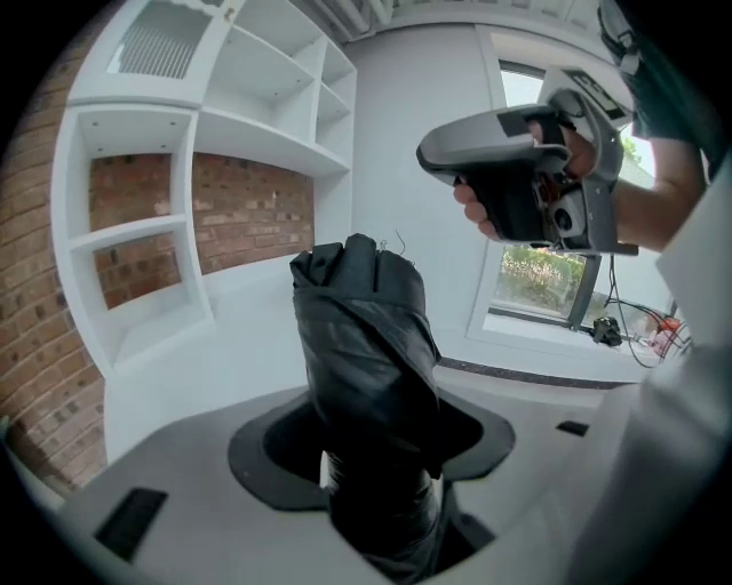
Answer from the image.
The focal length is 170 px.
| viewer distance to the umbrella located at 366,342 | 0.077 meters. |
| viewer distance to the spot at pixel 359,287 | 0.083 meters. |
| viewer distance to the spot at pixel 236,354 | 0.257 meters. |
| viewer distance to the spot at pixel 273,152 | 0.468 meters. |
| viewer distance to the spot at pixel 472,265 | 0.860 meters. |
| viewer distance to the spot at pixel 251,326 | 0.344 meters. |
